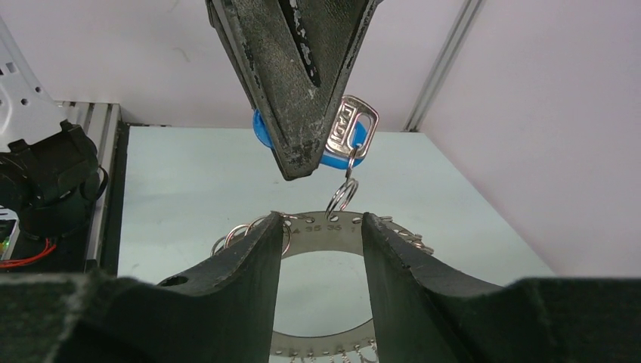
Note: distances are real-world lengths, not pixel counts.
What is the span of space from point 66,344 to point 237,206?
1.665 ft

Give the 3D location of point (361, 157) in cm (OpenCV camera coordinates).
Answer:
(1.6, -1.0, 13.5)

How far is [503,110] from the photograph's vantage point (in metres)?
0.69

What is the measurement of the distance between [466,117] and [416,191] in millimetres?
250

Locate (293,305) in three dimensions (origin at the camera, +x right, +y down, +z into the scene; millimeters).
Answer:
(-38, 159, 421)

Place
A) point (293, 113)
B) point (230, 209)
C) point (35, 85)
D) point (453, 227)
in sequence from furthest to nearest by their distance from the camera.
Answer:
point (453, 227), point (230, 209), point (35, 85), point (293, 113)

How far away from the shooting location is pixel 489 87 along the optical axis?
2.355ft

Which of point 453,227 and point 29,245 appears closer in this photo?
point 29,245

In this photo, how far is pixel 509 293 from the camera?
0.04 m

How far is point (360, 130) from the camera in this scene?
0.14m

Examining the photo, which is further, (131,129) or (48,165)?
(131,129)

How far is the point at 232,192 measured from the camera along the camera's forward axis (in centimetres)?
54.3

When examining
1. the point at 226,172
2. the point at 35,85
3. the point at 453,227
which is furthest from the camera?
the point at 453,227

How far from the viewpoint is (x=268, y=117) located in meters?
0.12

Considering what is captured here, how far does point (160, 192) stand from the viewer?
0.50 metres

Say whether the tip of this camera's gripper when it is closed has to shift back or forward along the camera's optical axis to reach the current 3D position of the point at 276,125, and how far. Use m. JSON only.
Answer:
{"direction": "back", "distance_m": 0.031}

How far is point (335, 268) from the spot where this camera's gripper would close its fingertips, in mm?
351

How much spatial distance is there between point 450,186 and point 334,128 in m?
0.66

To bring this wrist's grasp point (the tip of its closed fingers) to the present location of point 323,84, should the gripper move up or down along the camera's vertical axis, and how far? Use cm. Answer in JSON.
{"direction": "up", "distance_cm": 5.4}

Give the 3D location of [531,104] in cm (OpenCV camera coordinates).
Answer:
(41.0, -15.4, 63.4)

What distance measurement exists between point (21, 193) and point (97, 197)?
14.0cm

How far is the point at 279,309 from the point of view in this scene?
1.352ft

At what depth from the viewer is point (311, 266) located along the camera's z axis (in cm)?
47.4

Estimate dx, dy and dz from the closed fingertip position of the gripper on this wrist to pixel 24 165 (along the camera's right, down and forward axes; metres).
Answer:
(-0.286, -0.034, 0.159)

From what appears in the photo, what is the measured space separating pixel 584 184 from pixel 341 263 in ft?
1.47

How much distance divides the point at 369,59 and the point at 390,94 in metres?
0.13

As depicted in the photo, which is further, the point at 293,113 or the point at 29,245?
the point at 29,245
